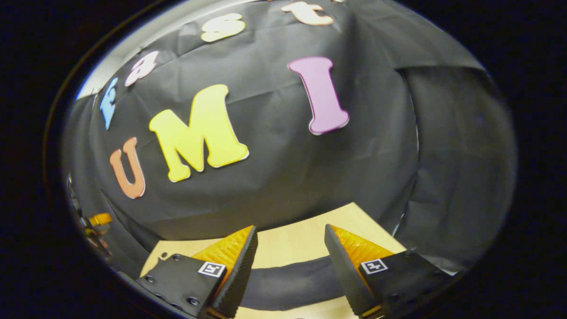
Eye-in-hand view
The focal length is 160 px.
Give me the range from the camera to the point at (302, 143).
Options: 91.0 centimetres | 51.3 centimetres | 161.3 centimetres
51.3 centimetres
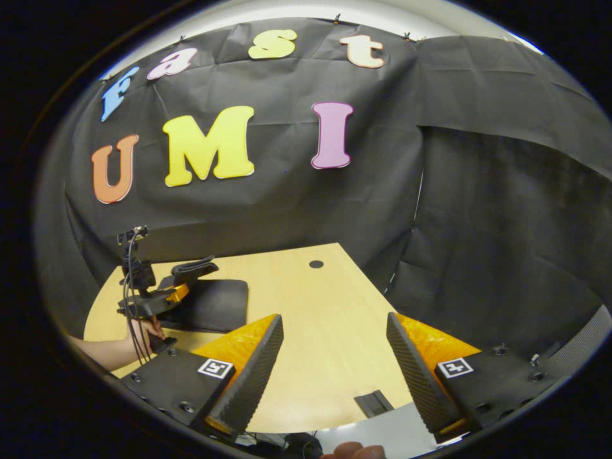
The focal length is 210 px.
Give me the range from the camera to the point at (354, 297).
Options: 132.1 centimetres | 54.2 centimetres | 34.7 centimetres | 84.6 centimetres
54.2 centimetres
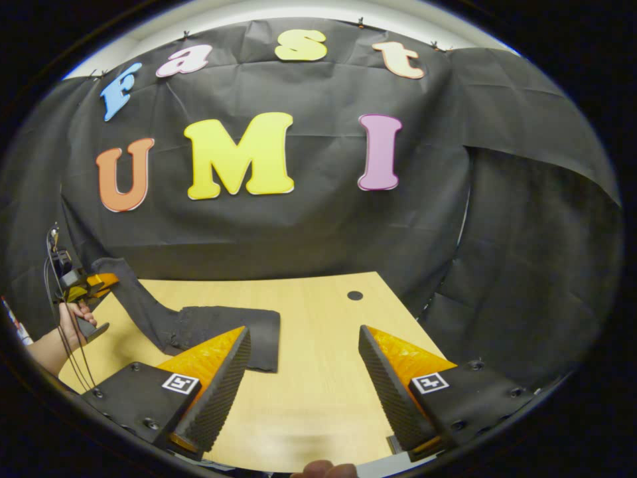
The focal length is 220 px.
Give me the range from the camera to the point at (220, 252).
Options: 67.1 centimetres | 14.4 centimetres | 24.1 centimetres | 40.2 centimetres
67.1 centimetres
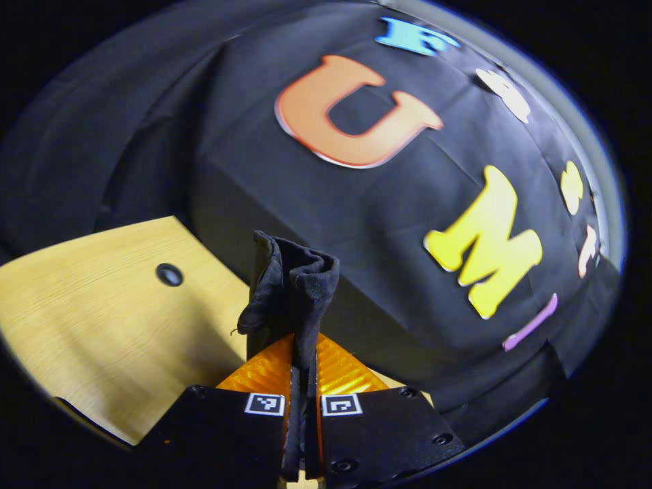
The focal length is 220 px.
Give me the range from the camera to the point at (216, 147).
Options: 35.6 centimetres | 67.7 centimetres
35.6 centimetres
